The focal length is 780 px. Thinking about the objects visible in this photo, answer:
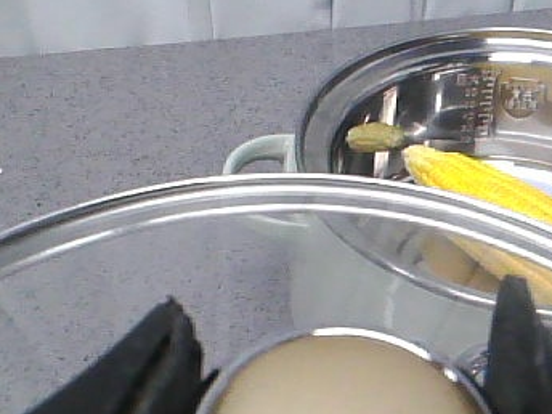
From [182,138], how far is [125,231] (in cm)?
44.4

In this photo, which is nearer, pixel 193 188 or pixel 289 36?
pixel 193 188

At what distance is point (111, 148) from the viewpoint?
2.068ft

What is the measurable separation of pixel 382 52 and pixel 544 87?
0.104 metres

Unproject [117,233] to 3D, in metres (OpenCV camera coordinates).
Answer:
(-0.038, 0.006, 0.197)

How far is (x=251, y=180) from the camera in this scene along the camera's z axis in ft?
0.679

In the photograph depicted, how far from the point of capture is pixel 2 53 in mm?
746

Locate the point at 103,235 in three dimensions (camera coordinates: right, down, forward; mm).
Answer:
(-41, 7, 196)

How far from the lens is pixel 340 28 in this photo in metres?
0.766

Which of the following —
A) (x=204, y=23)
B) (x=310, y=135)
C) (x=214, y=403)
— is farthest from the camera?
(x=204, y=23)

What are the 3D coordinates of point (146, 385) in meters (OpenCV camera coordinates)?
(-0.015, 0.021, 0.097)

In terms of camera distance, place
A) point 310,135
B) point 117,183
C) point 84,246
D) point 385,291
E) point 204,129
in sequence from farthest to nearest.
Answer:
point 204,129
point 117,183
point 310,135
point 385,291
point 84,246

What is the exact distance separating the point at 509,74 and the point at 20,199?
0.351m

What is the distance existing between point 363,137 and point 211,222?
237 mm

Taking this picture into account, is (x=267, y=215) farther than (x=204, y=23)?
No

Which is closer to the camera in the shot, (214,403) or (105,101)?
(214,403)

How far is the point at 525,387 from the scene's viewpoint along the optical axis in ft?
0.333

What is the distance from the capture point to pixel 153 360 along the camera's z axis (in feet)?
0.332

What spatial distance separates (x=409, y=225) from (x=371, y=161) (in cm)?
23.9

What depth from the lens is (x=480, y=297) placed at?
0.791 feet

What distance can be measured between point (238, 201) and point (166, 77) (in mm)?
524

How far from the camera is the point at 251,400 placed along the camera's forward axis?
101 millimetres

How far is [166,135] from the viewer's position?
0.641 meters
